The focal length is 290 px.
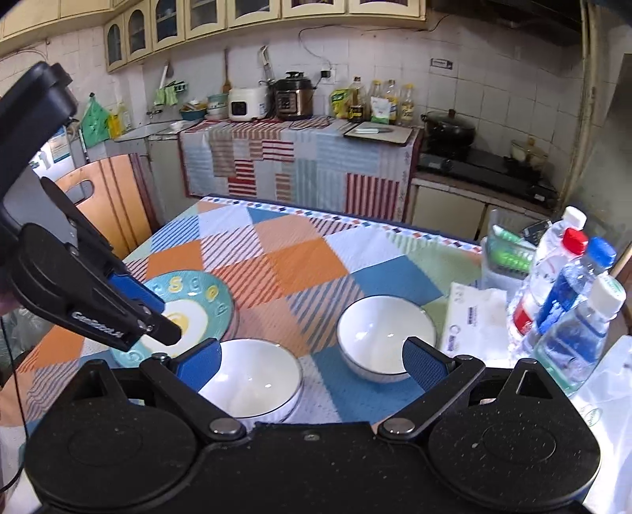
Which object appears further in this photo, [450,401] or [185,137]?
[185,137]

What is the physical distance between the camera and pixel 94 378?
6.8 cm

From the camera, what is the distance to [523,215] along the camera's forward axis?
104.1cm

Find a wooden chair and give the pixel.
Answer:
(106, 197)

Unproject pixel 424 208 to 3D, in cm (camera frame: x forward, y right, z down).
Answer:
(125.4, 52.2, -30.6)

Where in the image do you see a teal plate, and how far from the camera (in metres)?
[205, 300], 0.432 metres

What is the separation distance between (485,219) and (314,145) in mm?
861

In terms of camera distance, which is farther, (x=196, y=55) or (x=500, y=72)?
(x=196, y=55)

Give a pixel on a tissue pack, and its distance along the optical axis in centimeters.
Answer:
(474, 316), 34.3 centimeters

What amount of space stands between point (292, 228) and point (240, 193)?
1.128 m

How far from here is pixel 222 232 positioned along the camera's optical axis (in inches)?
24.69

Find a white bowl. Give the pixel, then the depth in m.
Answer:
[252,379], 0.329 m

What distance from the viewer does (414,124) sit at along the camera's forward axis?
4.532 feet

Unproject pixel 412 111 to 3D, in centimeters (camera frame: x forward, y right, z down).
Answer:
(132.7, 54.2, -87.1)

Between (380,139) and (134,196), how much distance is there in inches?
37.20

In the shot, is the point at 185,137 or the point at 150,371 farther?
the point at 185,137

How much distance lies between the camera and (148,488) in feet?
0.113

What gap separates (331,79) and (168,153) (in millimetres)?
1123

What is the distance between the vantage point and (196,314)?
41.3 centimetres

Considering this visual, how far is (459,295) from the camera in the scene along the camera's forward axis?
1.252ft

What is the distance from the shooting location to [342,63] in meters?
1.329
